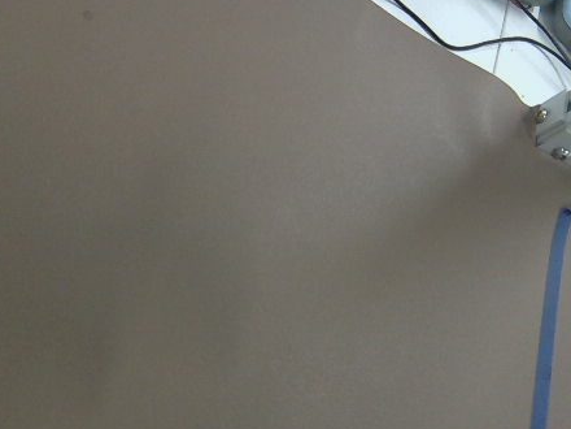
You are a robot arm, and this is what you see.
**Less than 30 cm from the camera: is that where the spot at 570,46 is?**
no

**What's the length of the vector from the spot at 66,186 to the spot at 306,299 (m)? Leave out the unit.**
0.110

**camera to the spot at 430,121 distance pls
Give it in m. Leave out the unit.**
0.340

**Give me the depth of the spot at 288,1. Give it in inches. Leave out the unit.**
12.8

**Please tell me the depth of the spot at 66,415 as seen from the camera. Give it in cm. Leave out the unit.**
20.7

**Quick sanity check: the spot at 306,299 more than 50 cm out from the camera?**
no

